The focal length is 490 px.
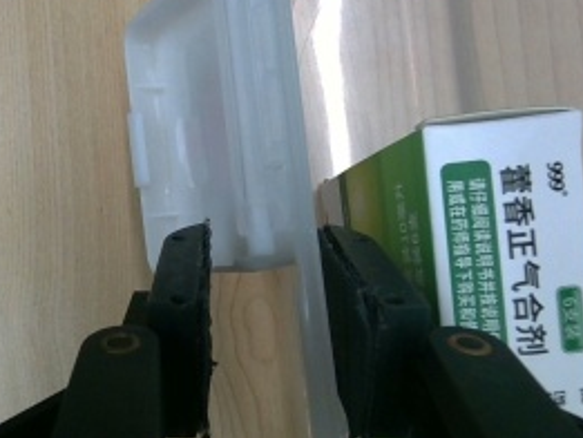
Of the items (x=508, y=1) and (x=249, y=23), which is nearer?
(x=249, y=23)

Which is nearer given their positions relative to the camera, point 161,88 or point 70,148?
point 161,88

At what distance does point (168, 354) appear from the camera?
7.4cm

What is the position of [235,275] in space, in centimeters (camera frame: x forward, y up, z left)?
(18.0, -2.1, 2.1)

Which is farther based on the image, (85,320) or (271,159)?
(85,320)

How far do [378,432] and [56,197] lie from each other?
0.476ft

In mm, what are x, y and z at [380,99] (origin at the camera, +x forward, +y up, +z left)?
(189, 44, -32)

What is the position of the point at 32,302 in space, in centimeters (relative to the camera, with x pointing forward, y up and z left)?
(17.0, -3.1, 9.7)

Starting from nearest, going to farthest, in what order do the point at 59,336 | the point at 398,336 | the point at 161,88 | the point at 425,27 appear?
the point at 398,336 → the point at 161,88 → the point at 59,336 → the point at 425,27

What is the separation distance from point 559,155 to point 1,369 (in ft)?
0.61

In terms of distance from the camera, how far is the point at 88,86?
176 millimetres

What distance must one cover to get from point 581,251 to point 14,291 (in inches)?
6.84

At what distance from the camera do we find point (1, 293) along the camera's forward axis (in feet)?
0.55

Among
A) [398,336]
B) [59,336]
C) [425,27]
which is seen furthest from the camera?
[425,27]

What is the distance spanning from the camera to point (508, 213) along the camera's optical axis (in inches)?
3.54

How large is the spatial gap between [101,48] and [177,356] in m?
0.14

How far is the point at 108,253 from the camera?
0.17 meters

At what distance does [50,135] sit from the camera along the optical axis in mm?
174

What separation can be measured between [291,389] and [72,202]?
10.8cm

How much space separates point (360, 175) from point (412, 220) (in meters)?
0.03

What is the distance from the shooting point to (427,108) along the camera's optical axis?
0.19 m

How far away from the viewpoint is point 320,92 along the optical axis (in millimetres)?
186

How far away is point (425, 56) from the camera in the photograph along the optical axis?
19.2cm
